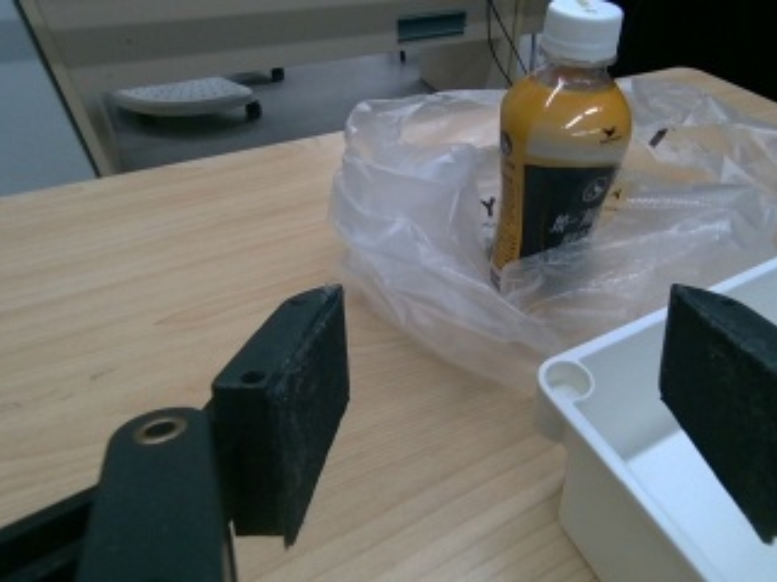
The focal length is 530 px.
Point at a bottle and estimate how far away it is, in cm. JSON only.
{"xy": [562, 153], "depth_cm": 21.7}
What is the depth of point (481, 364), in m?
0.252
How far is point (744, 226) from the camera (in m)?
0.226
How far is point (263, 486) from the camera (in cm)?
7.0
